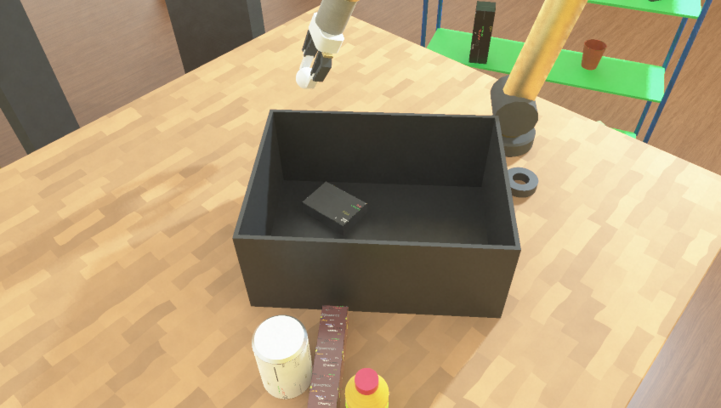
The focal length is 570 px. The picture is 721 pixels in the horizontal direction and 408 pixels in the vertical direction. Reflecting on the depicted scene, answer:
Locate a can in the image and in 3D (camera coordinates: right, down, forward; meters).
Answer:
(283, 356), at (-0.099, 0.197, 0.730)

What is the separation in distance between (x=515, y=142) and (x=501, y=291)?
40.2cm

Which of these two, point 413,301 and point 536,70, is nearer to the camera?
point 413,301

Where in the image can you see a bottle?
(366,390)

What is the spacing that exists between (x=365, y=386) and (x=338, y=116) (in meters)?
0.484

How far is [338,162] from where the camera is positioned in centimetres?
107.2

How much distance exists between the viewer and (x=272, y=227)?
1.027 metres

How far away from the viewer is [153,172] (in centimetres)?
114.0

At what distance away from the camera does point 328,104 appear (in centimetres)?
129.3

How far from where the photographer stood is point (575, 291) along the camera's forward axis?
92.5cm

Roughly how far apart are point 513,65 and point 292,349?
5.585ft

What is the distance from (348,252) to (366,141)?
0.296m

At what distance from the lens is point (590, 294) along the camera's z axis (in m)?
0.921

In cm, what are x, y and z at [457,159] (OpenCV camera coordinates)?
(18.0, -8.3, 104.7)

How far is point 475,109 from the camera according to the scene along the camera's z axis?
4.172 ft

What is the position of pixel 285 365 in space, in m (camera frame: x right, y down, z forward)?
(-0.098, 0.210, 0.734)

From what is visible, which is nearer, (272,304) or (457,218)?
(272,304)

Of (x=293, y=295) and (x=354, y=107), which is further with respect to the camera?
(x=354, y=107)

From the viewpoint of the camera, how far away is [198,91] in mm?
1336
